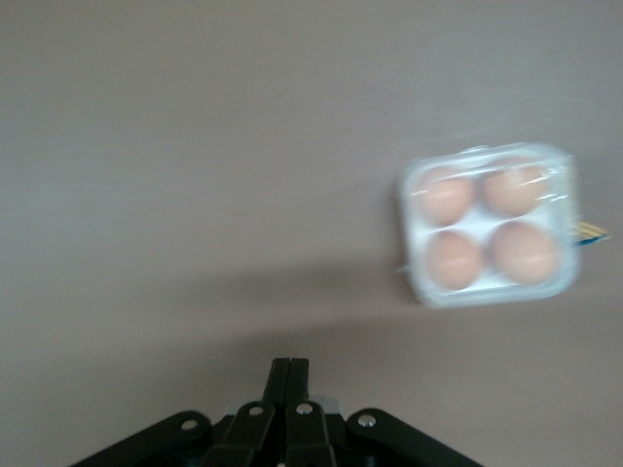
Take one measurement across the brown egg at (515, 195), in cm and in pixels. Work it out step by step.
Actual span ~ 3.2 cm
Edge pixels: (515, 167), (515, 216)
Apparent span = 216 - 167 = 49 px
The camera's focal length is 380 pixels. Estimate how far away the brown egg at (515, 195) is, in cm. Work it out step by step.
Depth = focal length * actual span / apparent span = 380 * 3.2 / 49 = 24.8 cm
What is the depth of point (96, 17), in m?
0.32
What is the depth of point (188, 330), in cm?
33.8
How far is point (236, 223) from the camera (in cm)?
32.0
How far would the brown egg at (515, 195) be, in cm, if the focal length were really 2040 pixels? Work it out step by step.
Depth = focal length * actual span / apparent span = 2040 * 3.2 / 49 = 133.2 cm
